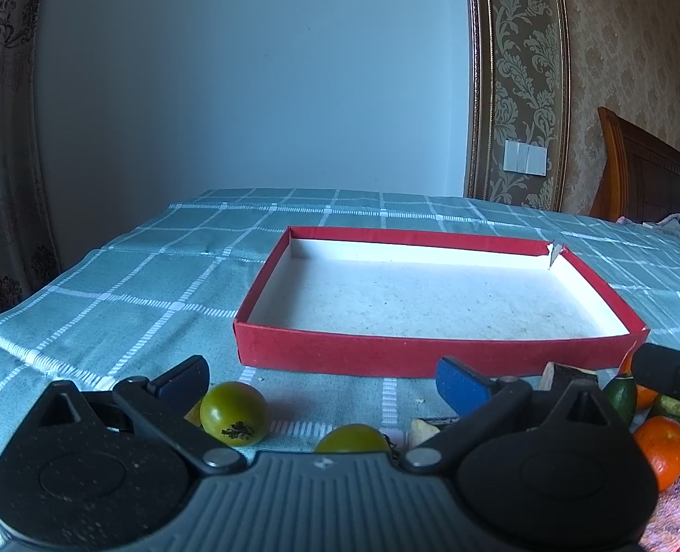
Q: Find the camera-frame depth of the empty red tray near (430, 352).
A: 194 mm
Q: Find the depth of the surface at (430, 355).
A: 195 mm
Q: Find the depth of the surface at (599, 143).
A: 967 mm
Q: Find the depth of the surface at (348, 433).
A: 135 mm
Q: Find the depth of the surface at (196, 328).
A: 250 mm
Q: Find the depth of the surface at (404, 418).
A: 180 mm
